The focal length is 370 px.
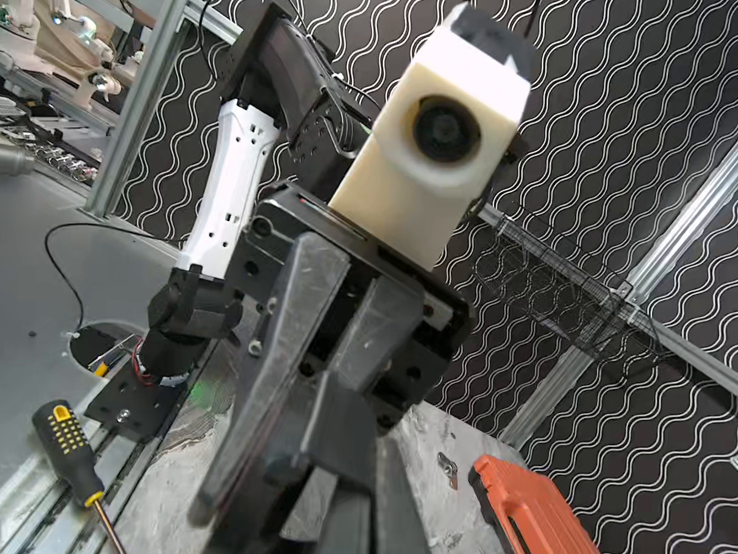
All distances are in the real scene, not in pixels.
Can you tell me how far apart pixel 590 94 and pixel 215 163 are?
67.1 centimetres

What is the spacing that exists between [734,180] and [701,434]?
0.462m

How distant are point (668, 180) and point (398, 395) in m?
0.858

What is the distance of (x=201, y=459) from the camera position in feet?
1.413

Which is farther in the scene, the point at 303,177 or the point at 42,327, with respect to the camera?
the point at 42,327

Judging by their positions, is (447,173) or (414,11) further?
(414,11)

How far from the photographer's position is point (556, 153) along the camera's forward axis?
2.329 ft

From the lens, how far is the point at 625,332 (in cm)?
81.9

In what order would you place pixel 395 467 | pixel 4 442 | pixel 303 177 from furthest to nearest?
pixel 4 442
pixel 303 177
pixel 395 467

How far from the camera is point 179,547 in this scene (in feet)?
1.161

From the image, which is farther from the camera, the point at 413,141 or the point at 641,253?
the point at 641,253

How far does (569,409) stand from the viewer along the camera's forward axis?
0.875 metres

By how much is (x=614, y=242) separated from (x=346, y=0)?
697 millimetres

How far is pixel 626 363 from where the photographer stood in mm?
795

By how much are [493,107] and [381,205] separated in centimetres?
5.8

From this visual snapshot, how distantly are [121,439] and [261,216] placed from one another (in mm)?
378

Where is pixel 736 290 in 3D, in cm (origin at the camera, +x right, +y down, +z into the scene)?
(65.4, 2.1, 65.4)

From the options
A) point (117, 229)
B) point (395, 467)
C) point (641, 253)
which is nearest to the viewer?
point (395, 467)

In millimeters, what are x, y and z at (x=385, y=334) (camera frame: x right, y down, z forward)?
(5, 18, 126)

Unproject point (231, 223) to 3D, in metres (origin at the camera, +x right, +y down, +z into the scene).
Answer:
(-0.158, -0.058, 0.423)

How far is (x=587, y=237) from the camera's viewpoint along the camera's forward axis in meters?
0.779

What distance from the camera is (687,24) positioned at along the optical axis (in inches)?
24.87

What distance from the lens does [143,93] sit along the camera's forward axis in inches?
23.85
